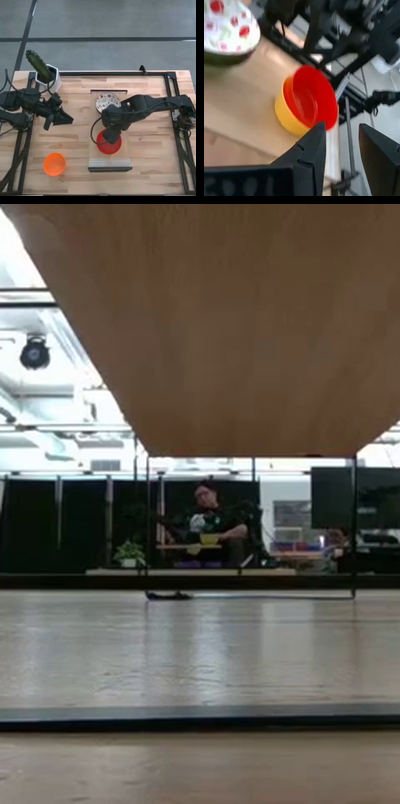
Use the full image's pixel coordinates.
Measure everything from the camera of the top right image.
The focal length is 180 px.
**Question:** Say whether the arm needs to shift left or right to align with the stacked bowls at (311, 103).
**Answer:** Measured against the claw, the stacked bowls at (311, 103) lies left.

